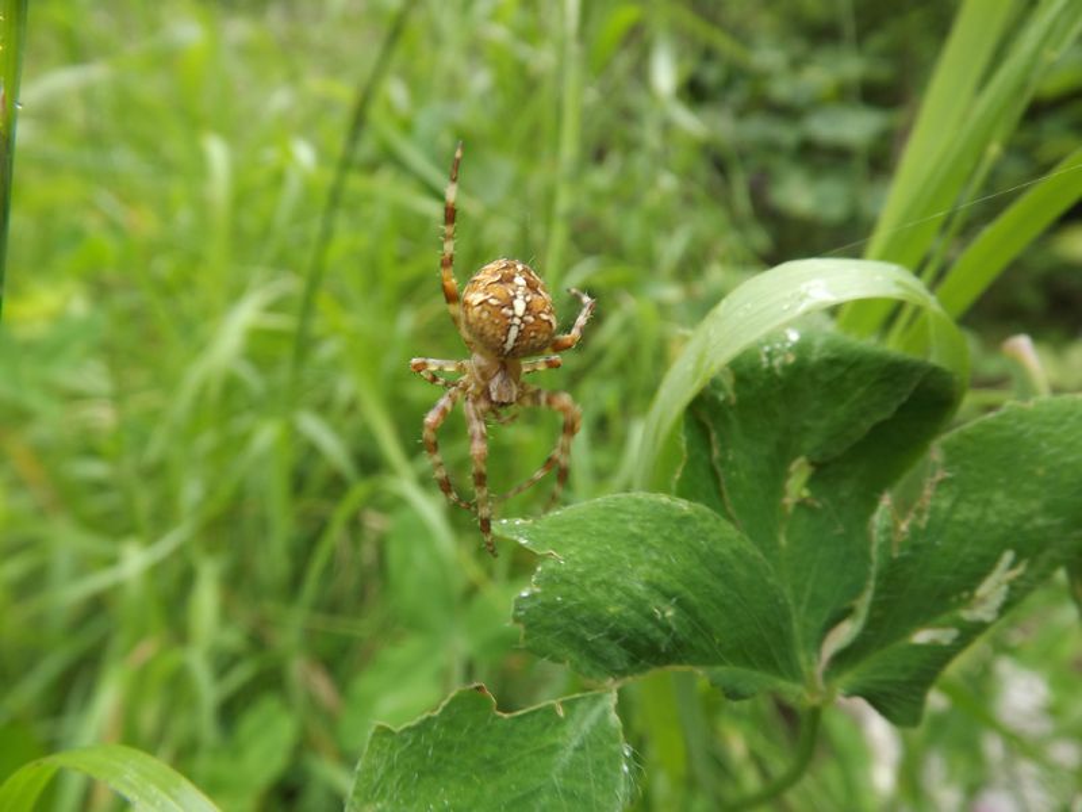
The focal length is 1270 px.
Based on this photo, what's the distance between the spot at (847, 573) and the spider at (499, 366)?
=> 54 millimeters.
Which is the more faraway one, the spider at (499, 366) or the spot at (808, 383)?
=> The spider at (499, 366).
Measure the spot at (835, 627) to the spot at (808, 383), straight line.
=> 19 millimeters.
